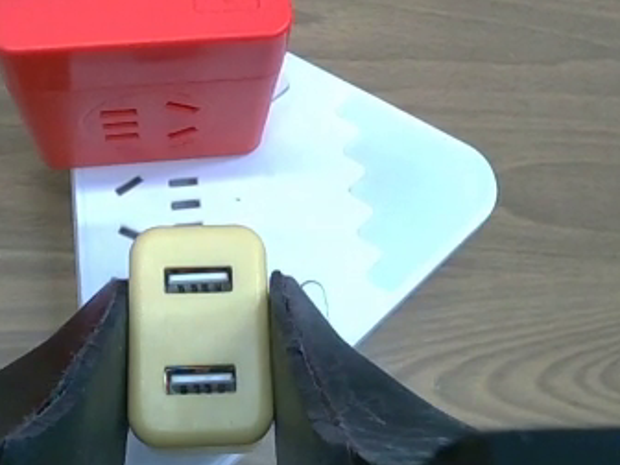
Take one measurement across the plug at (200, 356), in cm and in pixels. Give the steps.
Actual span ≈ 4.0 cm
Edges: (200, 227), (200, 447)
Span in pixels = 447 - 227 = 220 px
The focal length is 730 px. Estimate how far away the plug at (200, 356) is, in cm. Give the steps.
Depth = focal length × actual span / span in pixels = 730 × 4.0 / 220 = 13.3 cm
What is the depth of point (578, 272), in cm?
26.6
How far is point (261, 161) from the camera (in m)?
0.197
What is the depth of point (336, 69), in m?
0.265
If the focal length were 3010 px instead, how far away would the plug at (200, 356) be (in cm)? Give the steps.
Depth = focal length × actual span / span in pixels = 3010 × 4.0 / 220 = 54.7 cm
